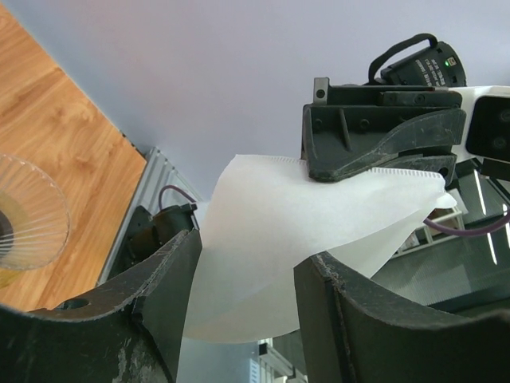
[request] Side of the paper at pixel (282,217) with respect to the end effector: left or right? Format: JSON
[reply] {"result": "right"}
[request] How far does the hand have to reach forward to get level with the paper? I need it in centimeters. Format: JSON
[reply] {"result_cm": 0.5}
